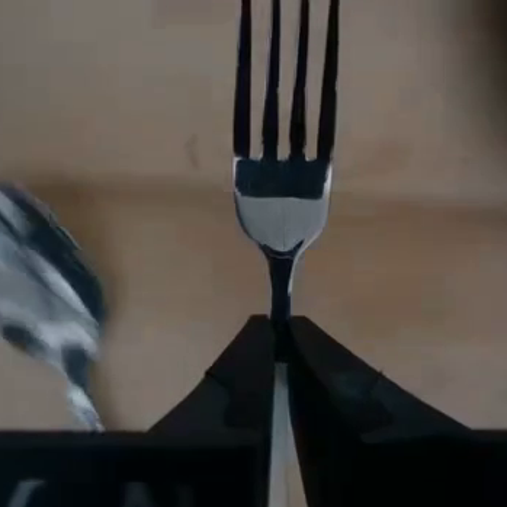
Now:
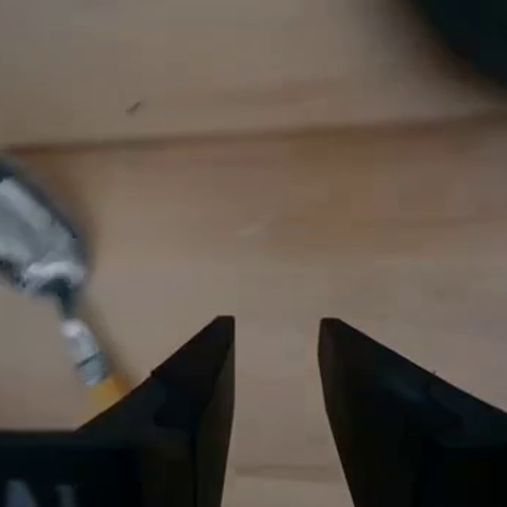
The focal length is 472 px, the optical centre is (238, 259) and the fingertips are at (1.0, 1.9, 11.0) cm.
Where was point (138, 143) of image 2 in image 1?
[190, 190]
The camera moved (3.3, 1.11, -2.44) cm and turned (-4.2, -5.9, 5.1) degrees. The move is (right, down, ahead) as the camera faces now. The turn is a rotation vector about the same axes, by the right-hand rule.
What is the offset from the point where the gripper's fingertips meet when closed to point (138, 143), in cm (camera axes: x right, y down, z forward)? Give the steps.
Same point in image 1: (190, 190)
Lens distortion: small
With the camera's turn undone = (190, 190) rotated by (4.2, 5.9, -5.1) degrees = (231, 157)
Shift in x = 231 - 138 = 93 px
Pixels from centre = 231 - 238 = -7 px
Depth = (focal length * move right - pixels from centre * move ahead) / shift = (472 * 3.3 - (-7) * (-2.44)) / 93 = (1557.6 - 17.08) / 93 = 1540.52 / 93 = 16.6 cm
Right of the camera = (x - centre x) * depth / focal length = (138 - 238) * 16.6 / 472 = -3.5 cm
Down from the camera = (y - centre y) * depth / focal length = (143 - 259) * 16.6 / 472 = -4.1 cm
From the fingertips = (right, down, depth) - fingertips = (-3.5, -4.1, 16.6) - (1.0, 1.9, 11.0) = (-4.5, -6.0, 5.6) cm
Would the fingertips close on that exact spot? no
